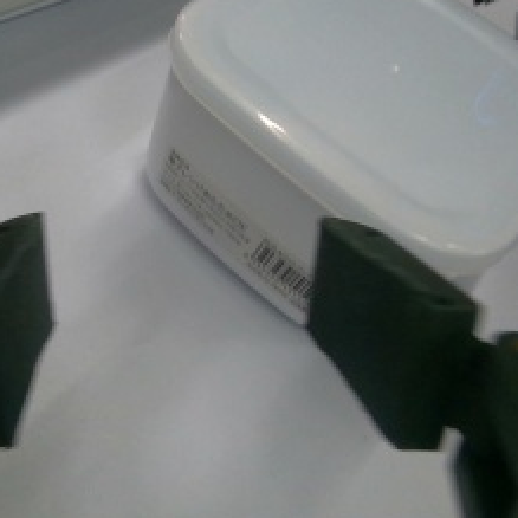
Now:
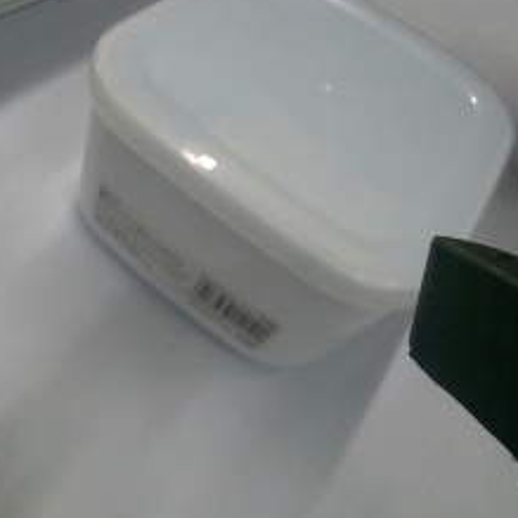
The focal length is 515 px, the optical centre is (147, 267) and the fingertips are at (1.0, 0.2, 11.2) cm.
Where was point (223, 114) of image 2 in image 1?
[296, 85]
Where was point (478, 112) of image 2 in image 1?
out of view
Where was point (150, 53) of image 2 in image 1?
[228, 26]
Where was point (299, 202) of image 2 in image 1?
[368, 168]
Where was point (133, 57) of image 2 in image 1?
[213, 30]
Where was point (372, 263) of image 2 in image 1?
[435, 228]
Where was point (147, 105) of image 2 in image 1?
[226, 72]
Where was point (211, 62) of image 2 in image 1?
[286, 39]
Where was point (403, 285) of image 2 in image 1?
[464, 249]
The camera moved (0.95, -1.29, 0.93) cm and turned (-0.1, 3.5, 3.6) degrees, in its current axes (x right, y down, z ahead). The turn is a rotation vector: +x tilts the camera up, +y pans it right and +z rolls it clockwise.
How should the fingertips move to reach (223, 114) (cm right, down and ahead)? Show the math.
In image 1: (296, 85)
Lens distortion: small
Without the rotation = (296, 85) rotated by (0.1, -3.5, -3.6) degrees = (251, 79)
Parallax in y = 79 - 114 = -35 px
Pixels from centre = 79 - 267 = -188 px
Depth = (focal length * move down - pixels from centre * move ahead) / parallax = (515 * (-1.29) - (-188) * 0.93) / (-35) = (-664.35 - (-174.84)) / (-35) = -489.51 / (-35) = 14.0 cm
Right of the camera = (x - centre x) * depth / focal length = (223 - 147) * 14.0 / 515 = 2.1 cm
Down from the camera = (y - centre y) * depth / focal length = (114 - 267) * 14.0 / 515 = -4.2 cm
From the fingertips = (right, down, depth) - fingertips = (2.1, -4.2, 14.0) - (1.0, 0.2, 11.2) = (1.1, -4.4, 2.8) cm
If I closed now, would that point be between the fingertips? no
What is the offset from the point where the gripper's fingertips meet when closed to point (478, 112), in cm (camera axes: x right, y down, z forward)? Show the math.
In image 1: out of view, so can't triangulate
Estimated depth ~ 16.7 cm
Right of the camera ~ 10.9 cm
Down from the camera ~ -5.1 cm
From the fingertips = (right, down, depth) - fingertips = (10.9, -5.1, 16.7) - (1.0, 0.2, 11.2) = (9.9, -5.3, 5.5) cm
If I closed now, would that point be between the fingertips? no
